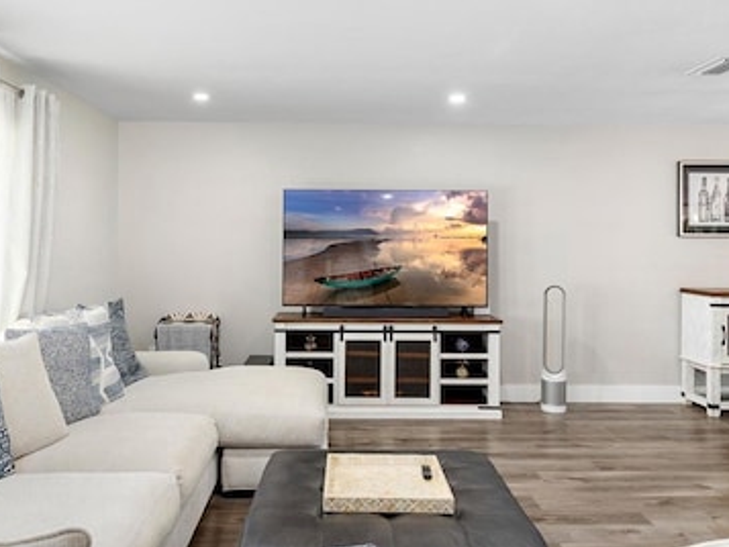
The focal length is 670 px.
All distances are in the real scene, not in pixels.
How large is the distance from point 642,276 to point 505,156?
1.58 metres

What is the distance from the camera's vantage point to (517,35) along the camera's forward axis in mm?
3324

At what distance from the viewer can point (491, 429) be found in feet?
16.2

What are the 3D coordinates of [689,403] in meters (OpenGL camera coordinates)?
(2.75, -1.10, -5.71)

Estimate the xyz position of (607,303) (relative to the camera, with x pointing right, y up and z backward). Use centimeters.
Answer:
(210, -25, -582)

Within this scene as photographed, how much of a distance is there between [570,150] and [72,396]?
4.45m

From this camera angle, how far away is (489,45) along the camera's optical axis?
3.50 metres

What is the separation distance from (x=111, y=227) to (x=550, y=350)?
3859mm

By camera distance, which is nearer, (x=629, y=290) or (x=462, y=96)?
(x=462, y=96)

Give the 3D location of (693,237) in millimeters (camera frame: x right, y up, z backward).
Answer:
(2849, 312, -5829)

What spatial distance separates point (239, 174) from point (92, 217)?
1256mm

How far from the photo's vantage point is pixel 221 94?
15.4 ft

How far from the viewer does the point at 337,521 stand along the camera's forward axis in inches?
84.5

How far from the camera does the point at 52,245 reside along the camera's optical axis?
14.3ft

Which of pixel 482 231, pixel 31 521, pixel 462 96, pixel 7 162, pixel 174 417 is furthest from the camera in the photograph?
pixel 482 231

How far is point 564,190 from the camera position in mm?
5818

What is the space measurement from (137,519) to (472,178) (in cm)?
435

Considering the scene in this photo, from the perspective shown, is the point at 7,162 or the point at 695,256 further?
the point at 695,256

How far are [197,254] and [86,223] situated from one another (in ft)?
3.25

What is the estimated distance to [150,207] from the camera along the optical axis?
576cm

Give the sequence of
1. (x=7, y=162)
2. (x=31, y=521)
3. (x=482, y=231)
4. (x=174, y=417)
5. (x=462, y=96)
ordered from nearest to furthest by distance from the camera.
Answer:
(x=31, y=521) → (x=174, y=417) → (x=7, y=162) → (x=462, y=96) → (x=482, y=231)

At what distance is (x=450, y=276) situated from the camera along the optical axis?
5.60 metres

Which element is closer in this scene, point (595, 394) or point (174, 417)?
point (174, 417)
